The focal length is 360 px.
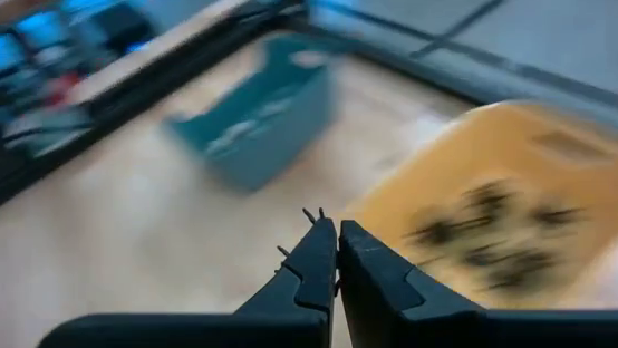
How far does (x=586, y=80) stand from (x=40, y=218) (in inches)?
69.00

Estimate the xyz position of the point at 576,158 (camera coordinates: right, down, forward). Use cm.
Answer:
(15.8, -0.9, 21.3)

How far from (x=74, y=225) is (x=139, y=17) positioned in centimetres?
164.9

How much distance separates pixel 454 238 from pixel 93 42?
188.0 cm

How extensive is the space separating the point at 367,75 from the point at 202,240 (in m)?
0.236

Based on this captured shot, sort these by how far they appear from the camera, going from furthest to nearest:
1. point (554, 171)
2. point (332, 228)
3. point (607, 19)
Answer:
point (607, 19), point (554, 171), point (332, 228)

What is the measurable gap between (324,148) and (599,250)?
20.9 centimetres

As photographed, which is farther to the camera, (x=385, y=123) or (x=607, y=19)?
(x=607, y=19)

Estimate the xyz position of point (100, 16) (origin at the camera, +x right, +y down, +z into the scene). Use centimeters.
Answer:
(-107.0, -81.2, 185.5)

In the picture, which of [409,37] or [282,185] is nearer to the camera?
[282,185]

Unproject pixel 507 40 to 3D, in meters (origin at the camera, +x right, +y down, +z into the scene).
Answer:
(0.925, -0.622, 1.688)

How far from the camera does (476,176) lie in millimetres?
259

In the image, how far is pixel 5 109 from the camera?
38.3 centimetres

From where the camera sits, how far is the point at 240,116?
0.374 m

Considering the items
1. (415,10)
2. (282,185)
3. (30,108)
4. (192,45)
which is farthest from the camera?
(415,10)

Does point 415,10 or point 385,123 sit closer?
point 385,123

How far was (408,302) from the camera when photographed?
61 millimetres

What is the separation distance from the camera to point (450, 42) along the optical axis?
1.777 meters

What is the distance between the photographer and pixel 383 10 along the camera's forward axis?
7.102ft

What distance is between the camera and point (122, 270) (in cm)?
30.0

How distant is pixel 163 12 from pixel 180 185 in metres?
3.235

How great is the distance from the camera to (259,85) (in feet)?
1.250

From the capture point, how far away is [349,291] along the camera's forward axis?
8.9 cm
